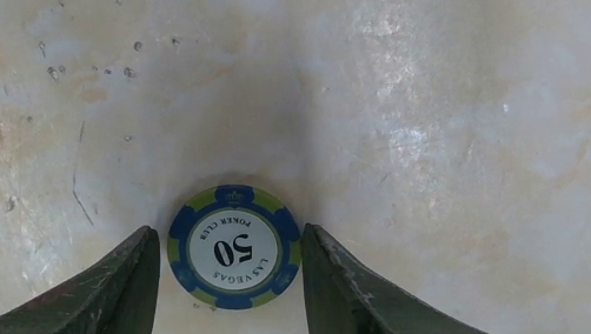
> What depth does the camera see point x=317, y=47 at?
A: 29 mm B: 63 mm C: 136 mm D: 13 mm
C: 136 mm
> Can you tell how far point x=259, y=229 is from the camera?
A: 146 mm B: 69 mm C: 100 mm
A: 146 mm
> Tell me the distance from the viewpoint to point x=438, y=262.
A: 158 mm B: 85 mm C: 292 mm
A: 158 mm
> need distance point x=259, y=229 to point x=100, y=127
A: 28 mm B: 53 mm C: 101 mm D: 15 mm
B: 53 mm
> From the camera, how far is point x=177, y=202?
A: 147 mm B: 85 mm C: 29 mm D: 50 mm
A: 147 mm
